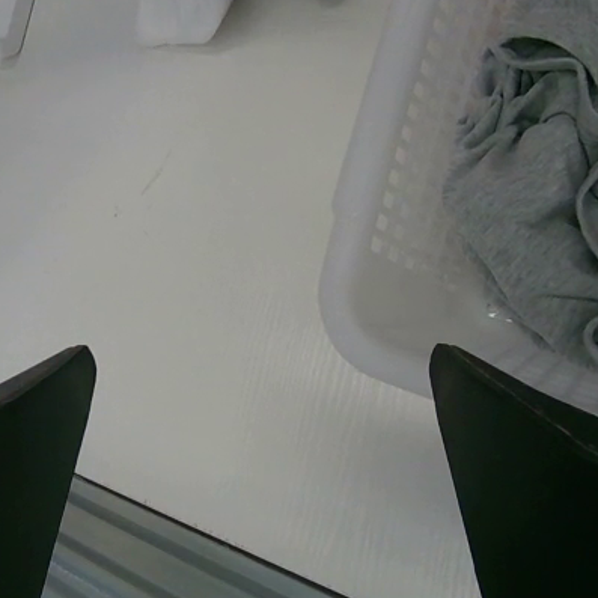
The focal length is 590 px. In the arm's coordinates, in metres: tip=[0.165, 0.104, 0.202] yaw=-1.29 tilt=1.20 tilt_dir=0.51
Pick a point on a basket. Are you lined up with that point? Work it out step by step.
Basket: pixel (402, 292)
Where the gripper would land, going straight down: (383, 388)
Error right in the picture ≈ 0.000 m
Error up in the picture ≈ 0.046 m
Picture right, in the arm's axes = (cos(yaw), sin(yaw)) = (cos(-1.29), sin(-1.29)) = (0.277, -0.961)
Picture up, in the arm's axes = (-sin(yaw), cos(yaw)) = (0.961, 0.277)
Move = error right * picture right + error up * picture up = 0.000 * (0.277, -0.961) + 0.046 * (0.961, 0.277) = (0.044, 0.013) m
Goal = tip + move = (0.165, 0.104) + (0.044, 0.013) = (0.209, 0.117) m
Length of the move = sqrt(0.044^2 + 0.013^2) = 0.046 m
Lined up (within 0.02 m)? 0.046 >= 0.02, so no
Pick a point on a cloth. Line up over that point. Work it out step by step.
Cloth: pixel (597, 184)
Where the gripper would land, going straight down: (383, 388)
Error right in the picture ≈ 0.083 m
Error up in the picture ≈ 0.078 m
Picture right, in the arm's axes = (cos(yaw), sin(yaw)) = (cos(-1.29), sin(-1.29)) = (0.277, -0.961)
Picture up, in the arm's axes = (-sin(yaw), cos(yaw)) = (0.961, 0.277)
Move = error right * picture right + error up * picture up = 0.083 * (0.277, -0.961) + 0.078 * (0.961, 0.277) = (0.098, -0.058) m
Goal = tip + move = (0.165, 0.104) + (0.098, -0.058) = (0.263, 0.046) m
Length of the move = sqrt(0.098^2 + (-0.058)^2) = 0.114 m
Lined up before moving (within 0.02 m)? 0.114 >= 0.02, so no
